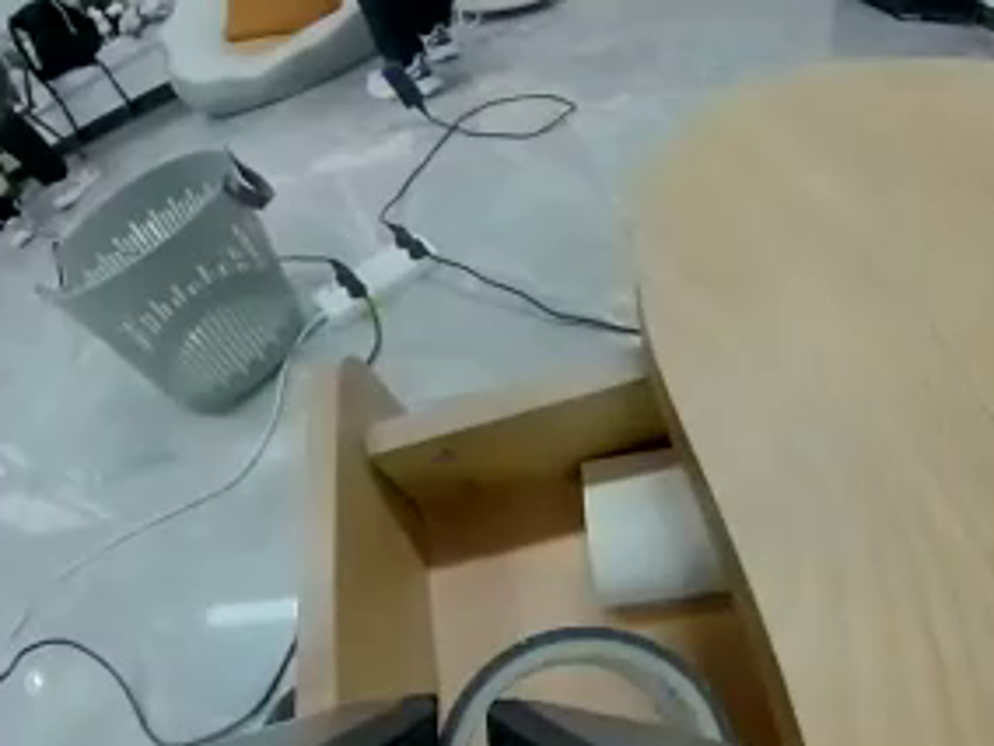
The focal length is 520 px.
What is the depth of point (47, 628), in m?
0.697
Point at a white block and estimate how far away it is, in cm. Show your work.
Pixel: (652, 534)
Edge pixels: (633, 458), (663, 609)
Apparent size = sqrt((663 - 633)^2 + (609 - 458)^2) = 154 px
Real size ≈ 6.2 cm
Distance = focal length * real size / apparent size = 520 * 6.2 / 154 = 20.9 cm
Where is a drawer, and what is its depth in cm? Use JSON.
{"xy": [344, 555], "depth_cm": 18.1}
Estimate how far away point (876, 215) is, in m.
0.153
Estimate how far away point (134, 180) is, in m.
0.755
